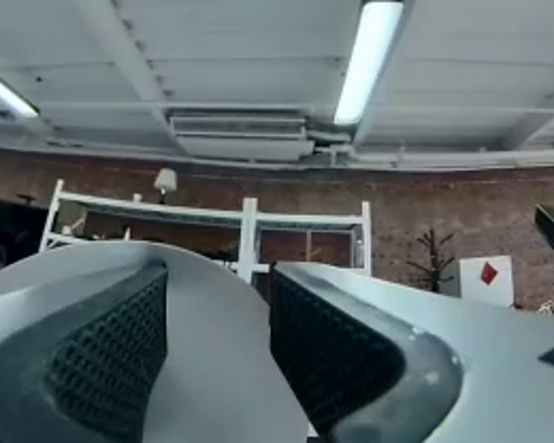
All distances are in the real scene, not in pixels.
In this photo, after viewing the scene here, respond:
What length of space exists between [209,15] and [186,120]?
3.922 feet

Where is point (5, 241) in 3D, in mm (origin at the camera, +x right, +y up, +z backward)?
(-2996, -452, -2972)

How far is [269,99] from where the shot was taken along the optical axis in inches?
108.48

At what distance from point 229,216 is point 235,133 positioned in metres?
0.747

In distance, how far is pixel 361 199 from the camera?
343.6cm

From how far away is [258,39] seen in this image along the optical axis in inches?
77.22

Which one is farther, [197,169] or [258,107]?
[197,169]

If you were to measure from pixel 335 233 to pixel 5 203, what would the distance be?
12.135ft

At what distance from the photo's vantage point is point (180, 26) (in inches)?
71.10

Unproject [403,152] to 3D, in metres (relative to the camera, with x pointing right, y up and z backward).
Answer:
(1.244, 0.615, -3.079)

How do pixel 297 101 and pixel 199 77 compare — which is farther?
pixel 297 101

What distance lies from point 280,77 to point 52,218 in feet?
8.430

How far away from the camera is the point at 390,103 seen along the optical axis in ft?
9.139

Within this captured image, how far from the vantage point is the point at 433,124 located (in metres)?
3.198

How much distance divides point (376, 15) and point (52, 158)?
159.87 inches

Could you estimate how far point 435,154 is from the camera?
313.6 centimetres

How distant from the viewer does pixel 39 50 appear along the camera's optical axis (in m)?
1.966

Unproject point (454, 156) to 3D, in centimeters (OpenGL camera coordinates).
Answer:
(182.2, 55.9, -315.2)

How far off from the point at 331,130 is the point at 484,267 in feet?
6.015

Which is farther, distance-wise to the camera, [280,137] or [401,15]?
[280,137]

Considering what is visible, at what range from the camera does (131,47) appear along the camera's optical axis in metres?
1.944

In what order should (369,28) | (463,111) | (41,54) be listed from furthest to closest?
(463,111) → (41,54) → (369,28)

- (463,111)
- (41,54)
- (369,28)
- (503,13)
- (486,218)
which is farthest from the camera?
(486,218)
